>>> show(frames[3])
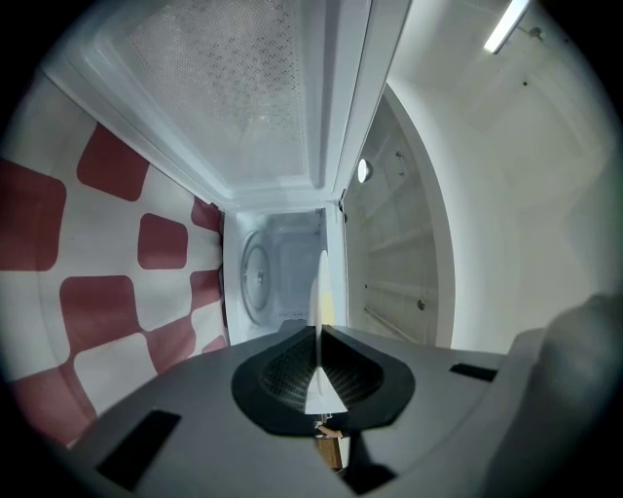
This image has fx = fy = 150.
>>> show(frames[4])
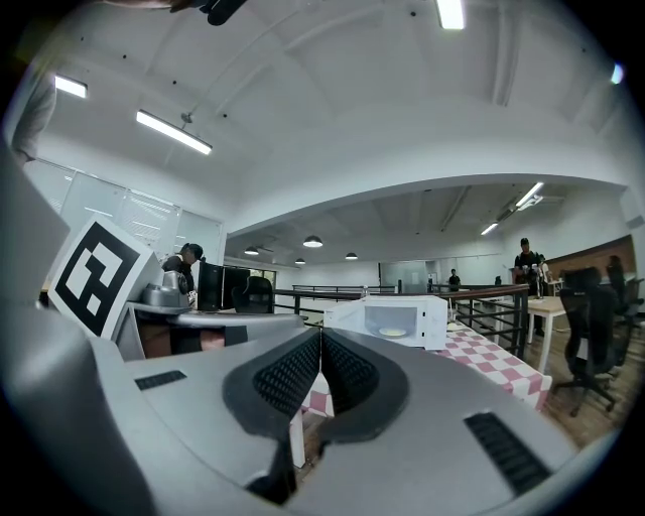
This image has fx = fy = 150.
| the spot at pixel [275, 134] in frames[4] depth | 236.4 cm. |
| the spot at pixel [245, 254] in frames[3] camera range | 30.0 cm. |
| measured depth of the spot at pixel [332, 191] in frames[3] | 22.4 cm. |
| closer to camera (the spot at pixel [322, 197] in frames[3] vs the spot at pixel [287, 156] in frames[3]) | The spot at pixel [287, 156] in frames[3]. |
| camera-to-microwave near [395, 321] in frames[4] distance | 86.9 cm. |
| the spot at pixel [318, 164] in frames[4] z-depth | 214.7 cm. |
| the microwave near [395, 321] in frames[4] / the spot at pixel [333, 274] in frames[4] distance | 589.7 cm. |
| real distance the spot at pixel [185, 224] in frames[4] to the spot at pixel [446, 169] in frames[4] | 416.2 cm. |
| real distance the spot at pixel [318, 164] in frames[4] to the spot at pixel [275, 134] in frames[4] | 124.5 cm. |
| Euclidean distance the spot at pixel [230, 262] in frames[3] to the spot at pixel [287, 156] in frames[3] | 21.4 cm. |
